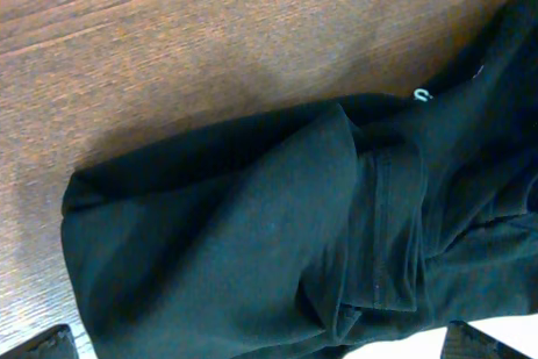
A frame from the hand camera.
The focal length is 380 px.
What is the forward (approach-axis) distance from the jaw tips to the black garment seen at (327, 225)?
roughly 9.4 cm
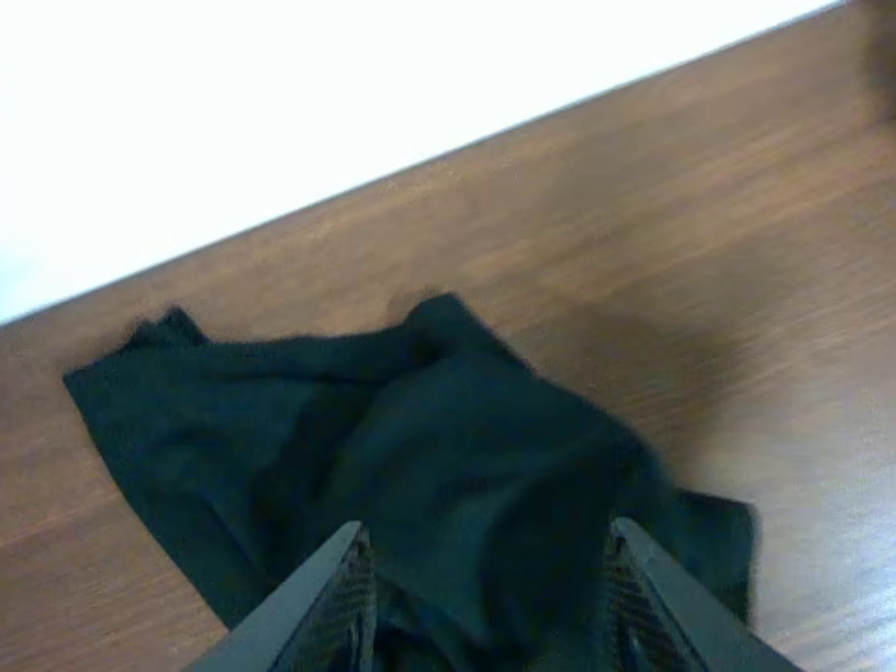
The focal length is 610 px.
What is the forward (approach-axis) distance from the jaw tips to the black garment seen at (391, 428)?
roughly 21.6 cm
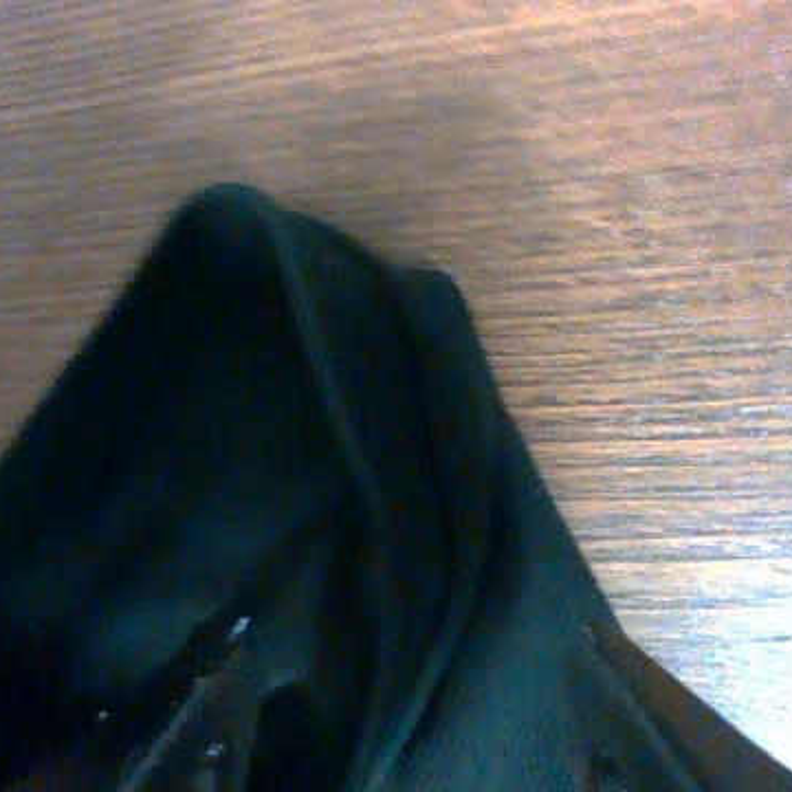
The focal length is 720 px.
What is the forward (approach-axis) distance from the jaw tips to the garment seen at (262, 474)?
roughly 4.8 cm
